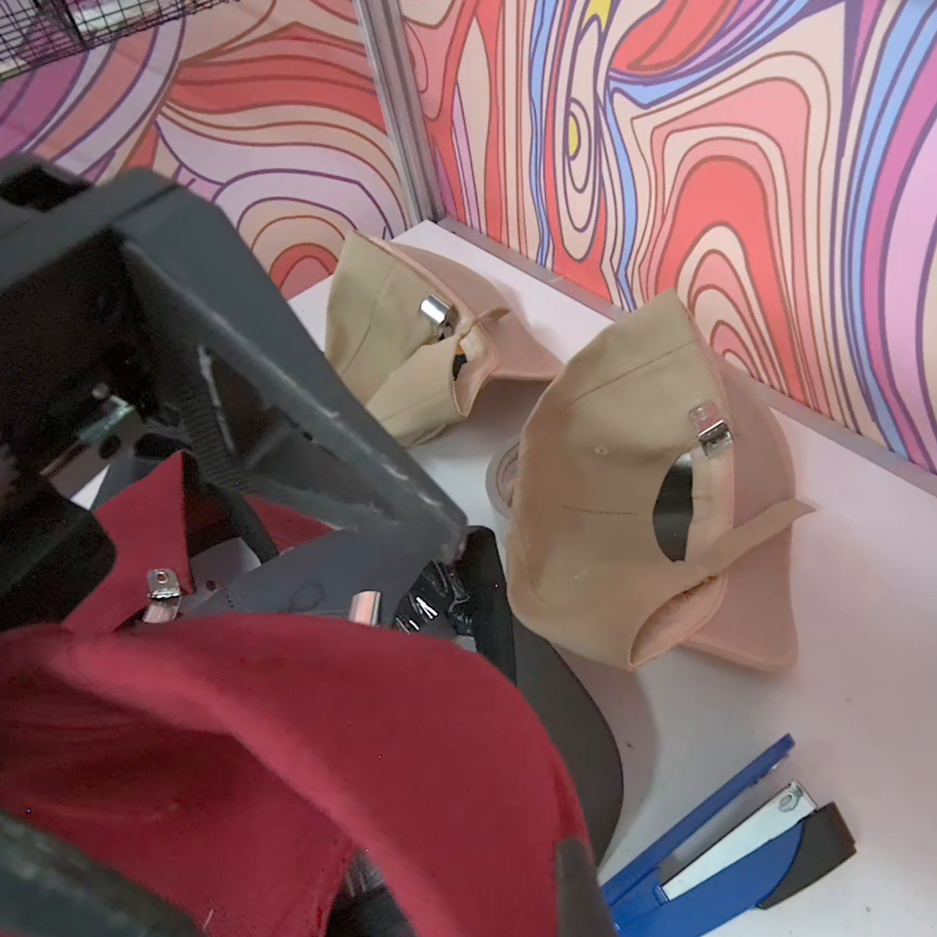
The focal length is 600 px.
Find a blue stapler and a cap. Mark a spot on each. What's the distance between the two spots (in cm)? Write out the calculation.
Blue stapler: pixel (792, 840), depth ≈ 31.8 cm
Cap: pixel (619, 593), depth ≈ 33.1 cm
Gap across the image ≈ 15.1 cm
Depth gap = 33.1 - 31.8 = 1.3 cm
Distance = √(gap across the image² + depth gap²) = √(15.1² + 1.3²) = 15.2 cm
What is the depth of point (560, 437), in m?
0.411
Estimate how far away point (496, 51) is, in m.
0.594
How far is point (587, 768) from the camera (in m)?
0.353
